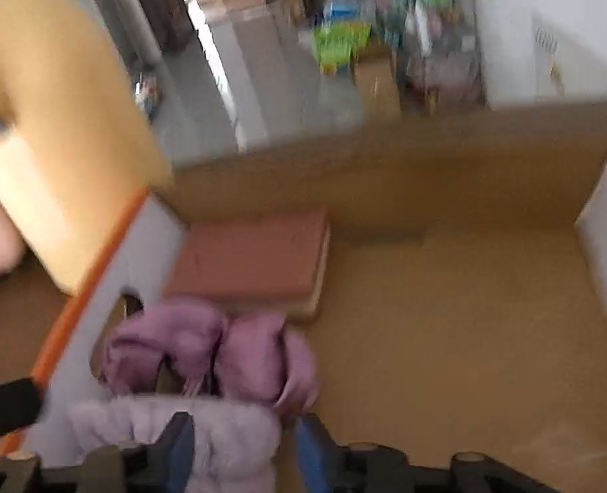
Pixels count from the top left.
Compute the depth of the spot at x=73, y=189 in camera coordinates.
=> Close to 33.0 cm.
What depth does the camera see the spot at x=214, y=50 at?
=> I'd estimate 363.4 cm.
Tell me how far it is between the spot at x=204, y=148 and the spot at x=365, y=2.
=> Best guess: 122.6 cm.
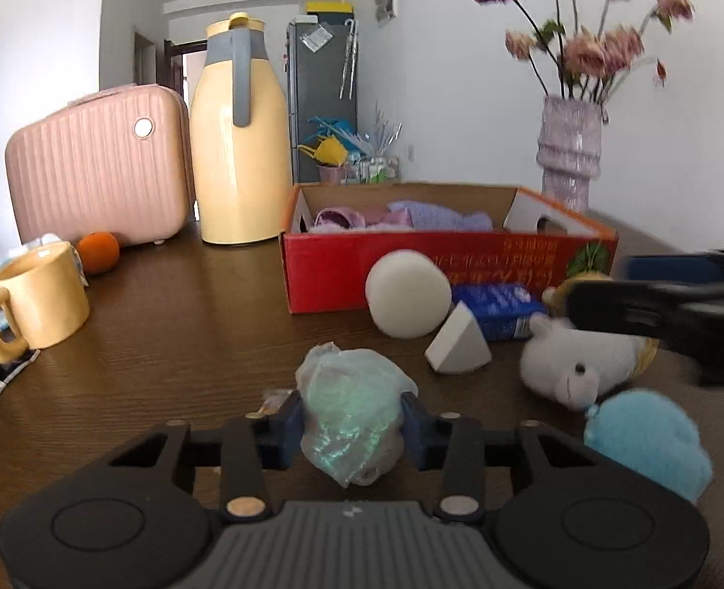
Compute the depth of the spot at x=351, y=26 in camera coordinates.
=> Close to 246.9 cm.
What depth does the camera see the spot at x=202, y=242 at?
=> I'd estimate 47.5 cm.
Tell me how far it is between the spot at x=351, y=26 and the spot at x=136, y=128.
=> Best guess: 291.0 cm.
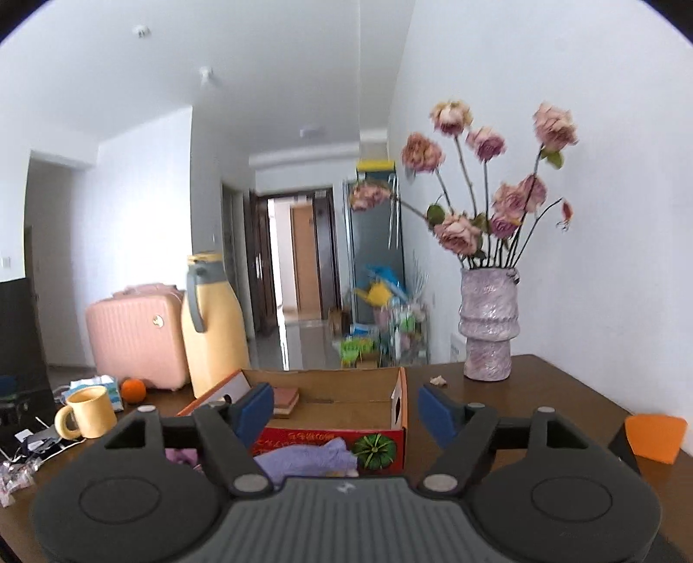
Compute the depth of the spot at x=227, y=179 in camera coordinates.
=> Close to 362.7 cm.
What depth does the camera see the spot at x=335, y=73 at?
=> I'd estimate 230.0 cm.
Tell me how far it is between the spot at x=227, y=179 and the spot at x=348, y=82.
=> Best guess: 196.0 cm.
